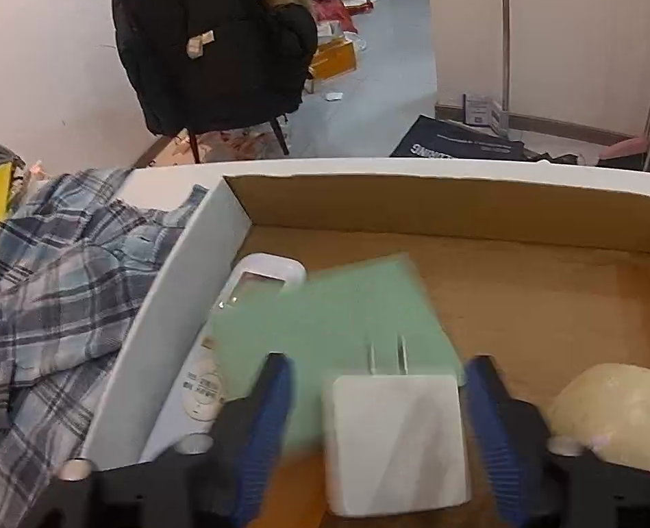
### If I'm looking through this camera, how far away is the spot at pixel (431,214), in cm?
~19.6 cm

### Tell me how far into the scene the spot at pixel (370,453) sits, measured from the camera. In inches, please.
~4.7 in

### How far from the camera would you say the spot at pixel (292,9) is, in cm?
~106.0 cm

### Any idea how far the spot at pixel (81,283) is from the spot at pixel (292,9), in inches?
~43.4 in

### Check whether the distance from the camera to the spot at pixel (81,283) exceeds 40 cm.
no

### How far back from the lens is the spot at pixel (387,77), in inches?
~74.0 in

